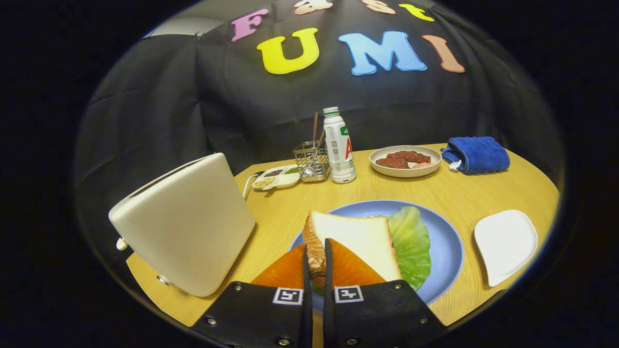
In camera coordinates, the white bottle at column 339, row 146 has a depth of 371 millimetres.
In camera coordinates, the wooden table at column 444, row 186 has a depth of 261 millimetres.
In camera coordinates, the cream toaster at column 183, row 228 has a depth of 136 millimetres.
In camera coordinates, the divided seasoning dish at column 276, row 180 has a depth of 485 millimetres.
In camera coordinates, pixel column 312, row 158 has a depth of 441 millimetres.
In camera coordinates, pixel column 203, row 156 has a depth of 780 millimetres.
